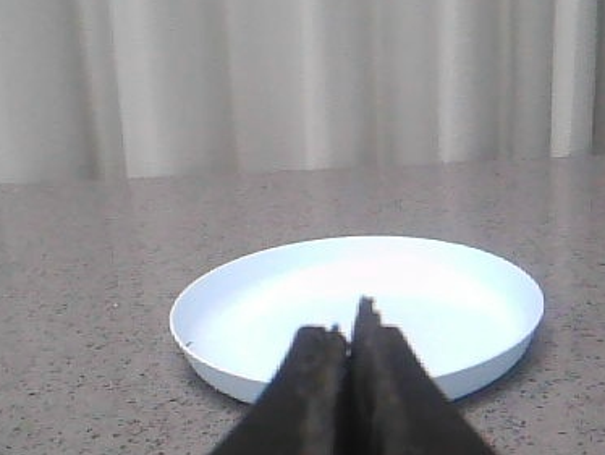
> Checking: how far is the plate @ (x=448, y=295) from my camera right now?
About 44.4 cm.
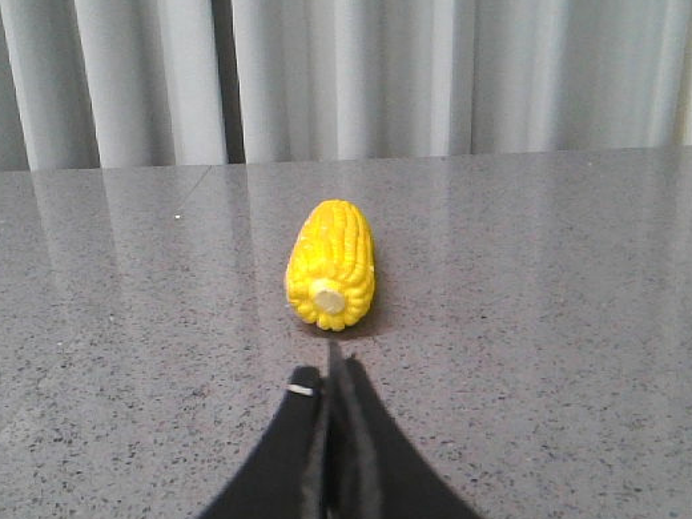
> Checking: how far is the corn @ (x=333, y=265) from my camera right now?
About 35.4 cm.
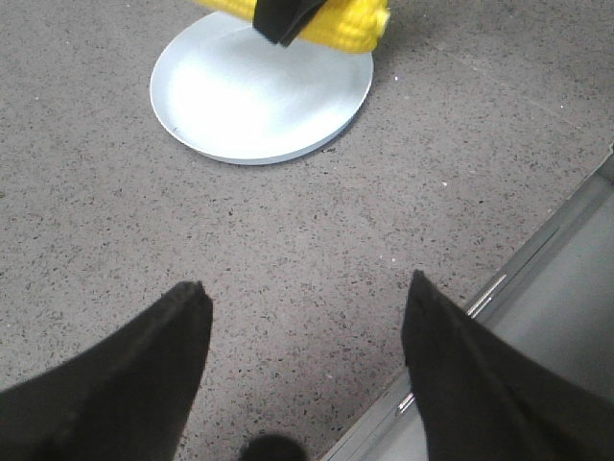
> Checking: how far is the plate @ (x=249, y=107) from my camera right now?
About 38.9 cm.
